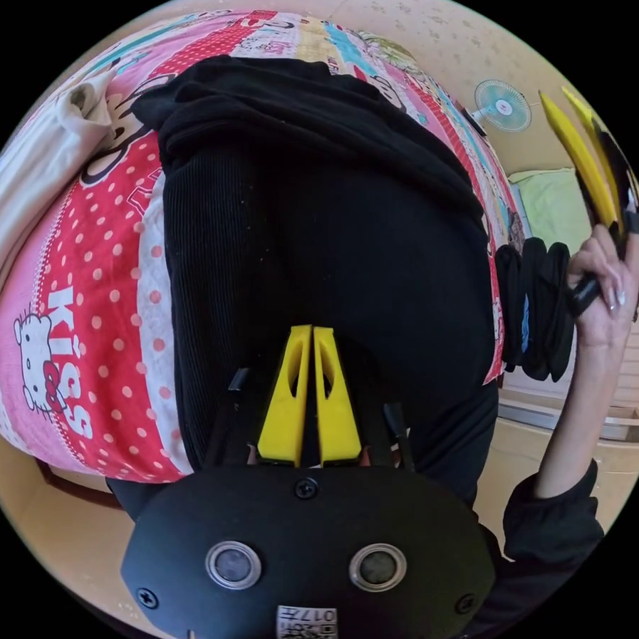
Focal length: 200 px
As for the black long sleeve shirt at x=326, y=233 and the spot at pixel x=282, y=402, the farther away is the black long sleeve shirt at x=326, y=233.
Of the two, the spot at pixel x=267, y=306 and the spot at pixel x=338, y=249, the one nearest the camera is the spot at pixel x=267, y=306.
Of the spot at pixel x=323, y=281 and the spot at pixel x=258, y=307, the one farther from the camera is the spot at pixel x=323, y=281.
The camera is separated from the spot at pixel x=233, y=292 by 11.4 cm.
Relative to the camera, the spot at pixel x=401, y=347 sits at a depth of 19.7 cm.
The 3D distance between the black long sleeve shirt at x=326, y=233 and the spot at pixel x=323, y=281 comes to 4.4 cm.
